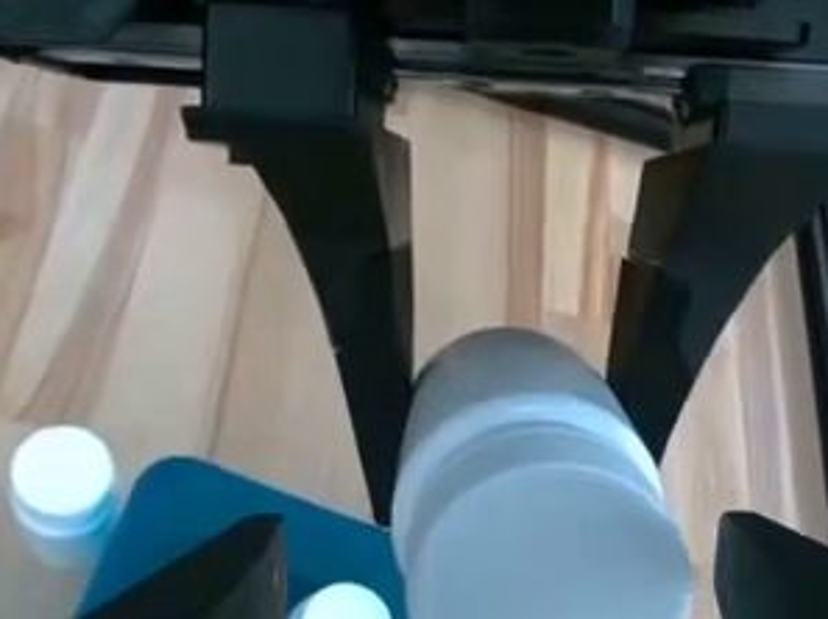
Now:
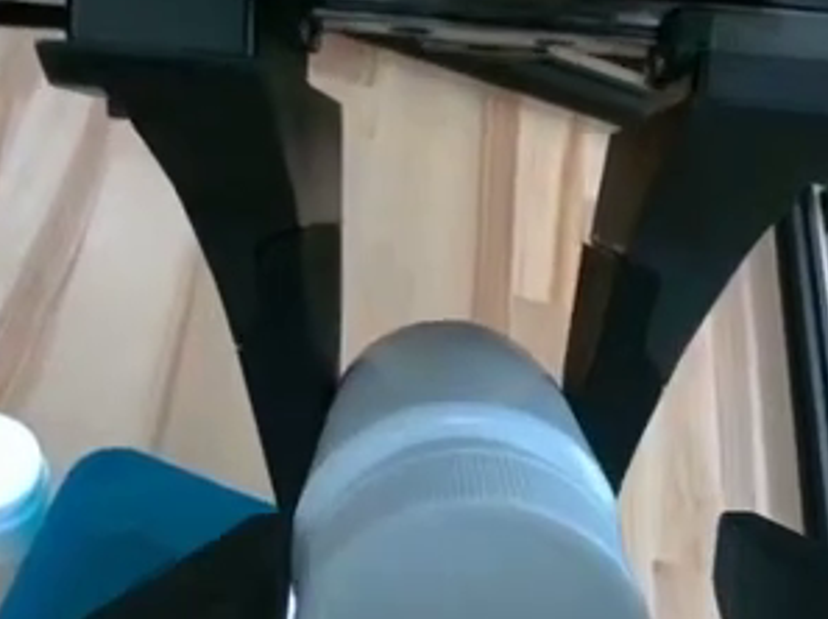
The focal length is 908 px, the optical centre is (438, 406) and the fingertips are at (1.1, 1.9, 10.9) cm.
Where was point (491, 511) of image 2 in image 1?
[562, 474]
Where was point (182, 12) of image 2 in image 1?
[299, 81]
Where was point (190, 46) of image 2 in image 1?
[307, 108]
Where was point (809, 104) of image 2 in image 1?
[812, 144]
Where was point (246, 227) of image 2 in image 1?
[345, 252]
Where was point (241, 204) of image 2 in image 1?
[341, 234]
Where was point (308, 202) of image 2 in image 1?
[394, 230]
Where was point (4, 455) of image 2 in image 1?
[81, 464]
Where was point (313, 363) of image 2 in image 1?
[397, 365]
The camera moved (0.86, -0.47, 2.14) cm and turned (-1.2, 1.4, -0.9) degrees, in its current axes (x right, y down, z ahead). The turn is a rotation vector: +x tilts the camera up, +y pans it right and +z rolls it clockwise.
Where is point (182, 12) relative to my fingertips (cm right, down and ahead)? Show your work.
In image 1: (299, 81)
Lens distortion: small
With the camera's turn undone = (299, 81) rotated by (1.2, -1.4, 0.9) degrees = (280, 56)
Disparity in x = 280 - 182 = 98 px
Pixels from centre = 280 - 438 = -158 px
Depth = (focal length * move right - pixels from centre * move ahead) / disparity = (908 * 0.86 - (-158) * 2.14) / 98 = (780.88 - (-338.12)) / 98 = 1119 / 98 = 11.4 cm
Right of the camera = (x - centre x) * depth / focal length = (182 - 438) * 11.4 / 908 = -3.2 cm
Down from the camera = (y - centre y) * depth / focal length = (12 - 406) * 11.4 / 908 = -4.9 cm
Offset = (right, down, depth) - fingertips = (-3.2, -4.9, 11.4) - (1.1, 1.9, 10.9) = (-4.3, -6.8, 0.5) cm
Would the fingertips close on that exact spot? no
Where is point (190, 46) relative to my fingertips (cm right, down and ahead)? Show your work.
In image 1: (307, 108)
Lens distortion: small
With the camera's turn undone = (307, 108) rotated by (1.2, -1.4, 0.9) degrees = (288, 83)
Disparity in x = 288 - 190 = 98 px
Pixels from centre = 288 - 438 = -150 px
Depth = (focal length * move right - pixels from centre * move ahead) / disparity = (908 * 0.86 - (-150) * 2.14) / 98 = (780.88 - (-321)) / 98 = 1101.88 / 98 = 11.2 cm
Right of the camera = (x - centre x) * depth / focal length = (190 - 438) * 11.2 / 908 = -3.1 cm
Down from the camera = (y - centre y) * depth / focal length = (46 - 406) * 11.2 / 908 = -4.4 cm
Offset = (right, down, depth) - fingertips = (-3.1, -4.4, 11.2) - (1.1, 1.9, 10.9) = (-4.2, -6.3, 0.3) cm
Would the fingertips close on that exact spot? no
